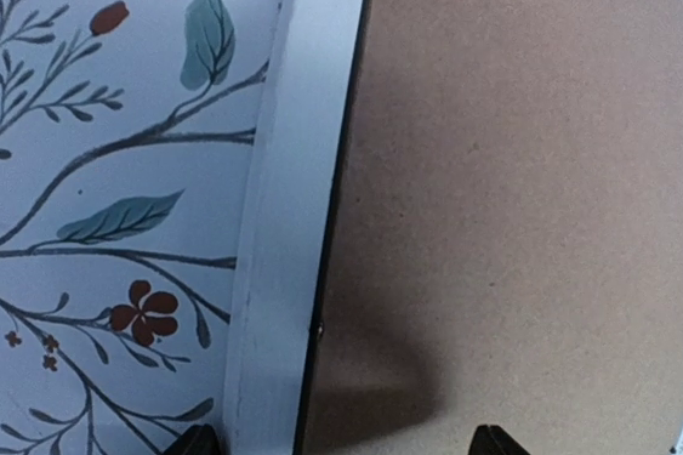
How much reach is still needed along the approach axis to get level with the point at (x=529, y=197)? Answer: Approx. 51 mm.
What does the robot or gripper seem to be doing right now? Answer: Unclear; perhaps approaching a surface
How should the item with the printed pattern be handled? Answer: Gently, without scratching the print
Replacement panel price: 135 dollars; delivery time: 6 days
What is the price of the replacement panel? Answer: The replacement panel costs 135 dollars.
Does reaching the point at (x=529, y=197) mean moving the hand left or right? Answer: Going by the photo, right.
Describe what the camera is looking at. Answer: A pale panel printed with leafy branches and reddish flowers fills the left side, with a plain light strip along its edge. To the right is a plain brownish surface with a soft shadow on it. Small dark tips poke in at the bottom of the view.
